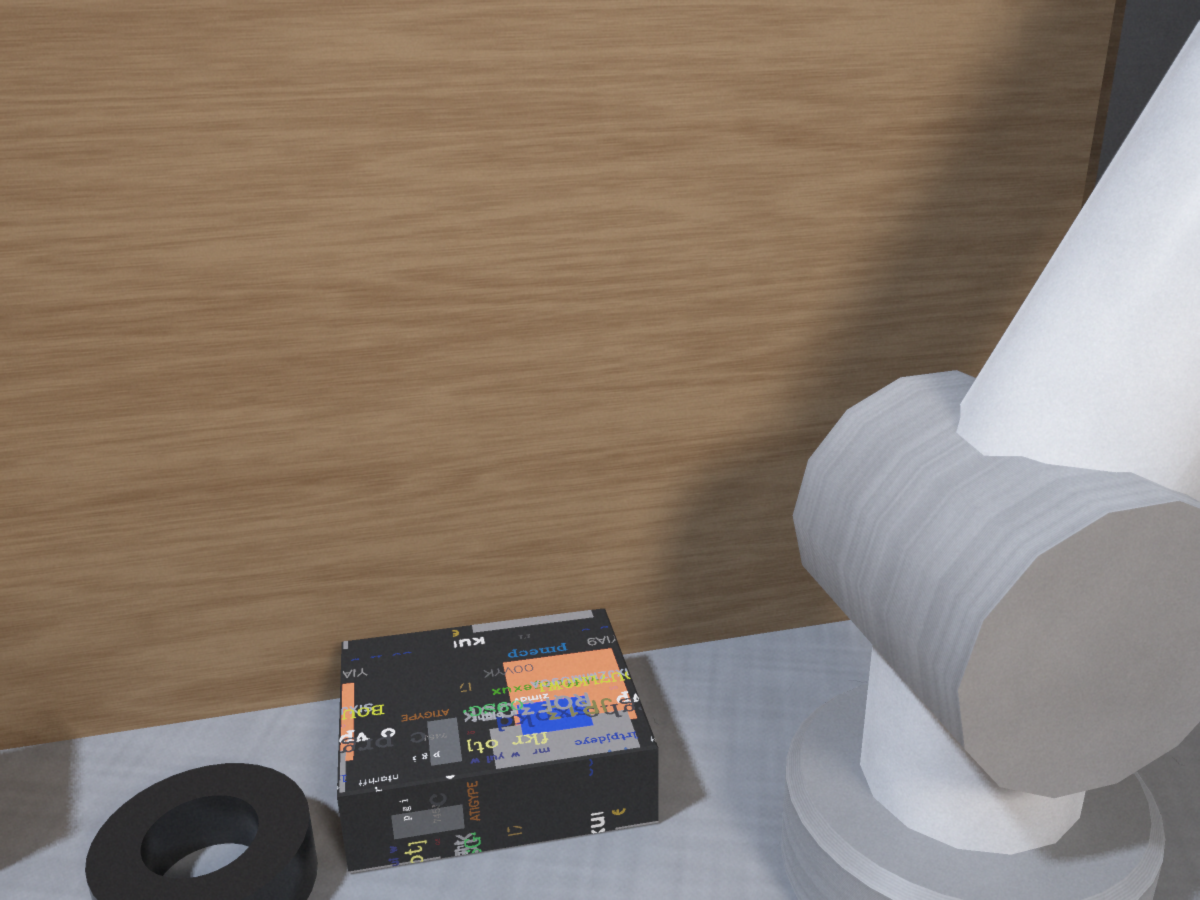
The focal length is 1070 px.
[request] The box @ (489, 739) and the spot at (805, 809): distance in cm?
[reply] 9.5
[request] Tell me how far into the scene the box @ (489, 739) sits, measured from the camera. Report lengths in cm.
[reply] 32.2
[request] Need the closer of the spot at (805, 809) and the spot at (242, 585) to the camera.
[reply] spot at (805, 809)
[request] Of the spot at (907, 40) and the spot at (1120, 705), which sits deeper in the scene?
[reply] spot at (907, 40)
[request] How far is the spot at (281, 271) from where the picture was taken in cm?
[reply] 32.5
